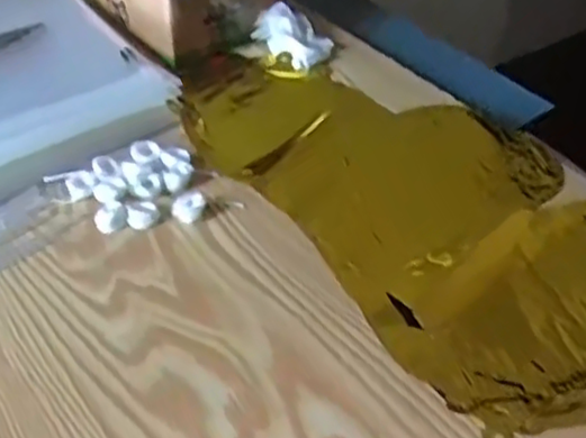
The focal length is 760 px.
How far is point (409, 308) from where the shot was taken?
1.491 feet

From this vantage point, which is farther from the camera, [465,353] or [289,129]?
[289,129]

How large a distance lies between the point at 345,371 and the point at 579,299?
0.501ft

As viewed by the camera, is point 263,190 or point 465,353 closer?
point 465,353

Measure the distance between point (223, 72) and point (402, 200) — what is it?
8.49 inches

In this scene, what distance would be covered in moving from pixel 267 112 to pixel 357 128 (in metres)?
0.075

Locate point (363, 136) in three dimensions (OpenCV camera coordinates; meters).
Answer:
(0.056, -0.065, 0.593)

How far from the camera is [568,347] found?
437mm

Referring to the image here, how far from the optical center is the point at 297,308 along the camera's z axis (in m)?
0.462

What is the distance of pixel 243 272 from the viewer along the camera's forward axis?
1.592 feet

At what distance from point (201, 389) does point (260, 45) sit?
354mm

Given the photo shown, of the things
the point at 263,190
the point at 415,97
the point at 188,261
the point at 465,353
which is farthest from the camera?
the point at 415,97

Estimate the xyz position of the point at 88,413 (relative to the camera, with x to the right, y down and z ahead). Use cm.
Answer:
(-11.1, 10.6, 40.8)

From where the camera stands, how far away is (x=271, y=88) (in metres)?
0.642

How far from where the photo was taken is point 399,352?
0.437 metres

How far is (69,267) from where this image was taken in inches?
19.09

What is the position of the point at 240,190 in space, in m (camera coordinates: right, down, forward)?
(-0.038, -0.020, 0.537)

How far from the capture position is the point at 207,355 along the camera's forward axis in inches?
17.18

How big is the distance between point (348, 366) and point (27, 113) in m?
0.326

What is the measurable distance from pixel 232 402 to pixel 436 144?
27.0cm

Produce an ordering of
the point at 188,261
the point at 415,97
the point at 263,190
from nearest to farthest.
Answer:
the point at 188,261, the point at 263,190, the point at 415,97

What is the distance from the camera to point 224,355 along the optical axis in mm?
436
